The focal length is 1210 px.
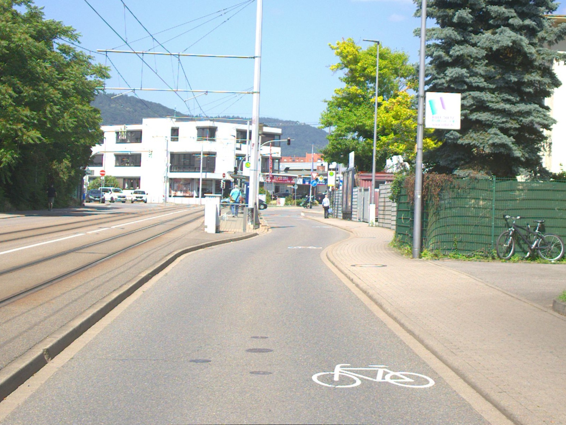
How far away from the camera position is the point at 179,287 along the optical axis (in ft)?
64.3

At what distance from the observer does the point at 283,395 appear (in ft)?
30.3

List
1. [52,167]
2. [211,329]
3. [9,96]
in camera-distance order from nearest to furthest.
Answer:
[211,329]
[9,96]
[52,167]

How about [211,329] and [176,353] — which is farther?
[211,329]

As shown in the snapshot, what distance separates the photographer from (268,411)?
859 centimetres

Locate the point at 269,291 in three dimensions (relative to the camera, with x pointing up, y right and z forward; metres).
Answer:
(-1.23, -0.22, 18.99)

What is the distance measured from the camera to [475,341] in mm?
12335

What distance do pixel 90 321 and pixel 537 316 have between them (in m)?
5.47

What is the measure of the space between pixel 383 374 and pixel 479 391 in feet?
3.58

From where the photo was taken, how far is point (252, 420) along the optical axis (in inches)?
324

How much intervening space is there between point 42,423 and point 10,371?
4.99ft

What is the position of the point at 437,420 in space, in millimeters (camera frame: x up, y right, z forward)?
(-1415, 1055, 8325)

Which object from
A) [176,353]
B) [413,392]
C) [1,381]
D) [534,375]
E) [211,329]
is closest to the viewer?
[1,381]

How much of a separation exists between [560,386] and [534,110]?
25402 mm

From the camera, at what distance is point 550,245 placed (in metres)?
27.4

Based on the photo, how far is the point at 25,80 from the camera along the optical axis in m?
61.9

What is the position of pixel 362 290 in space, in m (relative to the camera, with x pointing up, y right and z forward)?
(-1.24, 1.28, 19.56)

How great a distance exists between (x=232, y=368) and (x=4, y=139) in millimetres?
56222

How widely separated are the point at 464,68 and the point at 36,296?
21.3 m

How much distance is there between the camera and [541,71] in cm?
3465

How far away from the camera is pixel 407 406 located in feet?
29.2

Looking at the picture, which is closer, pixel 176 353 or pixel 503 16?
pixel 176 353
